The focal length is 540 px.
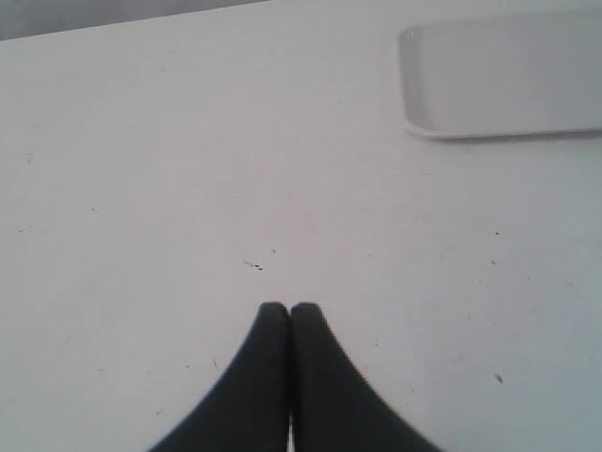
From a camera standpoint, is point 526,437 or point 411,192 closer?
point 526,437

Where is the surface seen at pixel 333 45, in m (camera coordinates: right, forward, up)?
(0.034, 0.554, 0.189)

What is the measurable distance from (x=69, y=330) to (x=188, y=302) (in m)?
0.067

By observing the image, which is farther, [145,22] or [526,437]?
[145,22]

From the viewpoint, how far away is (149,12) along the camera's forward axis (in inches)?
27.85

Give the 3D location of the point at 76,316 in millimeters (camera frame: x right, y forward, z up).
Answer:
(-129, 309, -52)

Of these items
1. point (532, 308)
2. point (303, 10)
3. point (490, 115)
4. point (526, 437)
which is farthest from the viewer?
point (303, 10)

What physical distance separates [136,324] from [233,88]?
10.94 inches

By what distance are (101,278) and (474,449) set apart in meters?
0.226

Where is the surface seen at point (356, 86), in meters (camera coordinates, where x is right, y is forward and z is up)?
(0.050, 0.482, 0.126)

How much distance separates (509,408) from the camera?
0.245 m

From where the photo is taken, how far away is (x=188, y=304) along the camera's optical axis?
30.6 cm

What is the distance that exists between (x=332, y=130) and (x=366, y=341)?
204mm

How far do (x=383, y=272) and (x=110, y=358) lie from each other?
6.12 inches

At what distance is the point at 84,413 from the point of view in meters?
0.262

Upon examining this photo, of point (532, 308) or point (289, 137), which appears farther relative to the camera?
point (289, 137)

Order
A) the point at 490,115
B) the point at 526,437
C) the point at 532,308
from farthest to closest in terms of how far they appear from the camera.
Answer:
the point at 490,115 → the point at 532,308 → the point at 526,437

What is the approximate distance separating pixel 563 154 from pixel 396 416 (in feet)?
1.157

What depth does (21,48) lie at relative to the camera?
64.4 cm

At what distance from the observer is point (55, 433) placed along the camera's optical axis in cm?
25.5

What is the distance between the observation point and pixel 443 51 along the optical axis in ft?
1.660

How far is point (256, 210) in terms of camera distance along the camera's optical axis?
364 mm

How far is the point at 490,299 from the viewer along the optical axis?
28.9 cm
